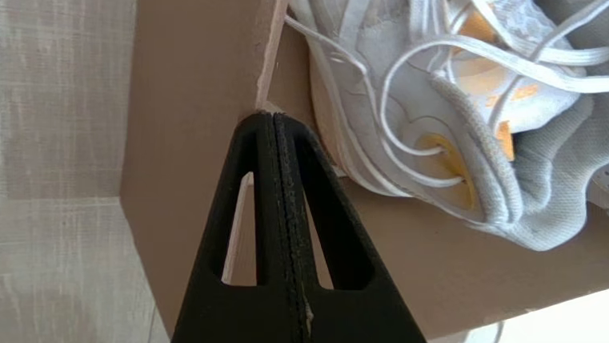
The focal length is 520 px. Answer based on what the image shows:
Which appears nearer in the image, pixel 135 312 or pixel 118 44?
pixel 118 44

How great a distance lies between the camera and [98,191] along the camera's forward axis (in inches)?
9.72

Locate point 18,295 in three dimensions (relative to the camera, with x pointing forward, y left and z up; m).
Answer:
(0.249, 0.146, -0.064)

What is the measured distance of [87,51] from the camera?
0.690ft

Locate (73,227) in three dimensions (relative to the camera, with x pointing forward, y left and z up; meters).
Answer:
(0.249, 0.117, -0.028)

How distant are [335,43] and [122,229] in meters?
0.147

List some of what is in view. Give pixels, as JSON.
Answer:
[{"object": "sneakers", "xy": [514, 58]}]

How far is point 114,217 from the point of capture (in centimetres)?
25.9

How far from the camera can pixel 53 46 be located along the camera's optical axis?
0.660 feet

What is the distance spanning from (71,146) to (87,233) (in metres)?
0.052

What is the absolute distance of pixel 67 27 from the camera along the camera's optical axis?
0.660 feet

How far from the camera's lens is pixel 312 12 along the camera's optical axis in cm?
20.8

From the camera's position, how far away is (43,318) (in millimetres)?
264

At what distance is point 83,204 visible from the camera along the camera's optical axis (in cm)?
24.6

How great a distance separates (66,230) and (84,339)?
78 millimetres

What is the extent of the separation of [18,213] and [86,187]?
3.3 centimetres
